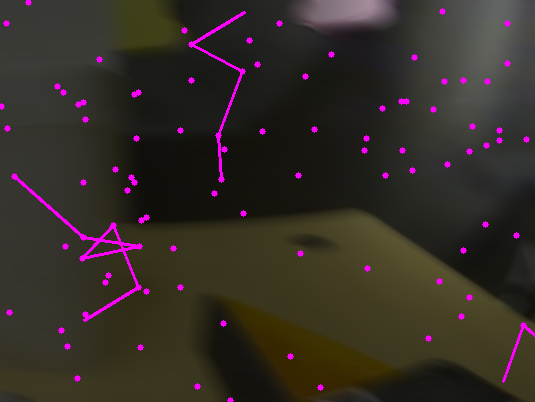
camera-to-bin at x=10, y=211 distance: 0.285 m
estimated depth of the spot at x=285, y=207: 0.808 m
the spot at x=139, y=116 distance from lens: 0.733 m
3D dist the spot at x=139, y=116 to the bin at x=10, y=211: 0.485 m
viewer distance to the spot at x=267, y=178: 0.786 m
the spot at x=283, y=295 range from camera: 0.532 m
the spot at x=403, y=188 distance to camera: 0.809 m
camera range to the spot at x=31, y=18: 0.381 m
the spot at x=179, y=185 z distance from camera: 0.772 m
